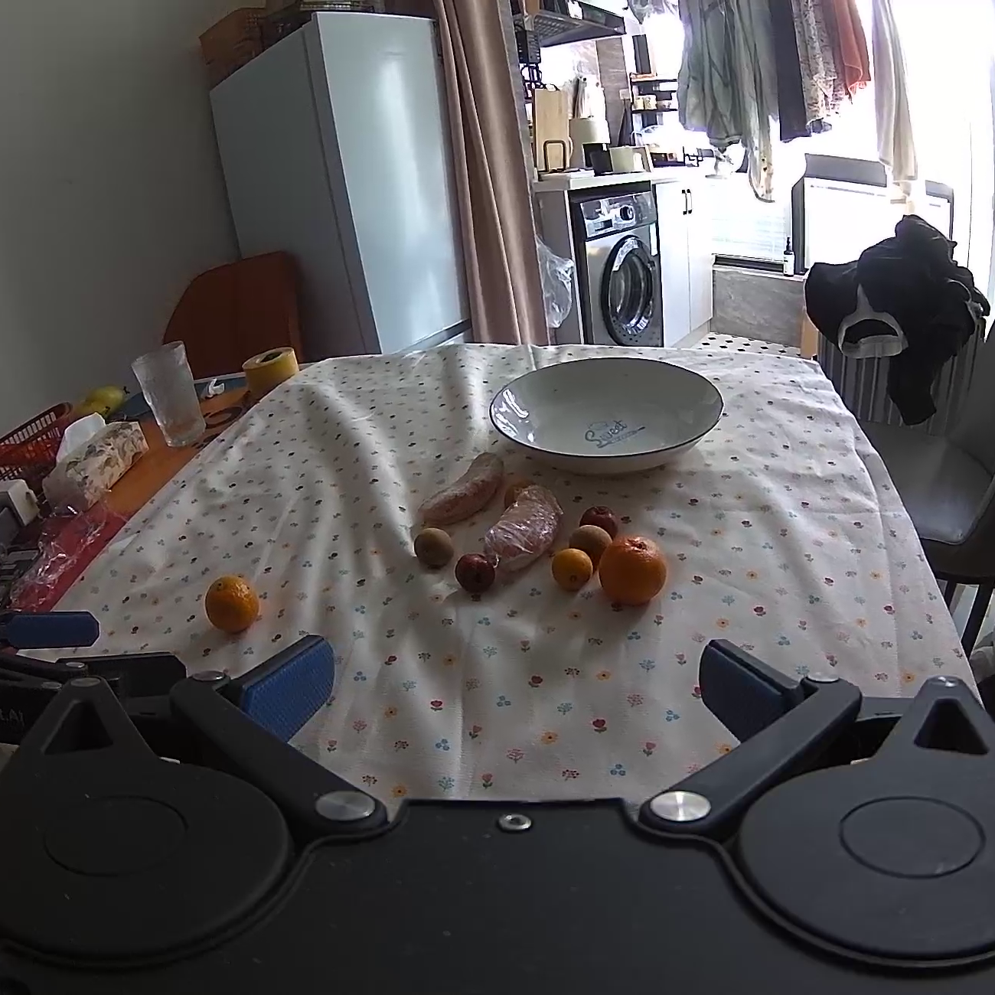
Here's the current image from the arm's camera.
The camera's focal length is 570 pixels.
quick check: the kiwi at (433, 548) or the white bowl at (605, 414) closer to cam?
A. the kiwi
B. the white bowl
A

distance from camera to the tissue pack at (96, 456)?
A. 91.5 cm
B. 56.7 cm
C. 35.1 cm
B

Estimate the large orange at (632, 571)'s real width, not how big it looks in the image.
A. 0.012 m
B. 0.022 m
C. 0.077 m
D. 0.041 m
D

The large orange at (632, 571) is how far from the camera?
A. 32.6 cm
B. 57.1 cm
A

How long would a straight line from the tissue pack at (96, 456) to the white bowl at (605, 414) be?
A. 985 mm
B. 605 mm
B

